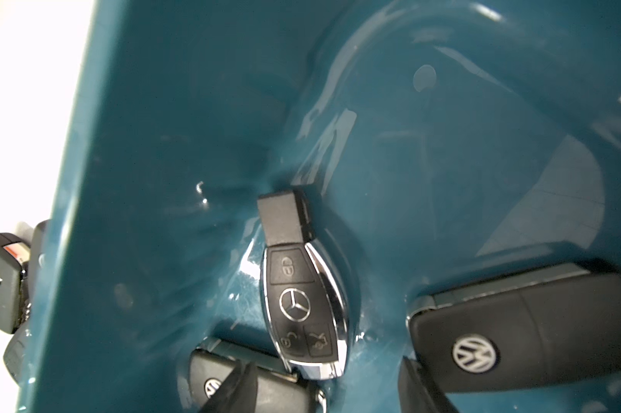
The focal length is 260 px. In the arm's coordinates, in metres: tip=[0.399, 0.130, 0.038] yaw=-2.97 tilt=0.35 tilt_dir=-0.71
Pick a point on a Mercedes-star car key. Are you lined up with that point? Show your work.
Mercedes-star car key: pixel (301, 310)
Where the gripper would land: (331, 361)
Gap right in the image ≈ -0.012 m
Gap up in the image ≈ 0.019 m
Image right, in the arm's axes = (cos(yaw), sin(yaw)) = (cos(-2.97), sin(-2.97)) = (-0.985, -0.171)
Image up, in the arm's axes = (-sin(yaw), cos(yaw)) = (0.171, -0.985)
Move = gap right × image right + gap up × image up = -0.012 × (-0.985, -0.171) + 0.019 × (0.171, -0.985) = (0.015, -0.017) m
New position = tip + move = (0.399, 0.130) + (0.015, -0.017) = (0.414, 0.113) m
Distance to move = √(0.015² + (-0.017)²) = 0.023 m
Lined up (within 0.02 m)? 0.023 ≥ 0.02, so no
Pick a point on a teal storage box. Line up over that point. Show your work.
Teal storage box: pixel (126, 159)
Where the gripper would land: (331, 361)
Gap right in the image ≈ -0.037 m
Gap up in the image ≈ 0.070 m
Image right, in the arm's axes = (cos(yaw), sin(yaw)) = (cos(-2.97), sin(-2.97)) = (-0.985, -0.171)
Image up, in the arm's axes = (-sin(yaw), cos(yaw)) = (0.171, -0.985)
Move = gap right × image right + gap up × image up = -0.037 × (-0.985, -0.171) + 0.070 × (0.171, -0.985) = (0.048, -0.063) m
New position = tip + move = (0.399, 0.130) + (0.048, -0.063) = (0.447, 0.067) m
Distance to move = √(0.048² + (-0.063)²) = 0.079 m
Lined up before moving (within 0.02 m)? 0.079 ≥ 0.02, so no
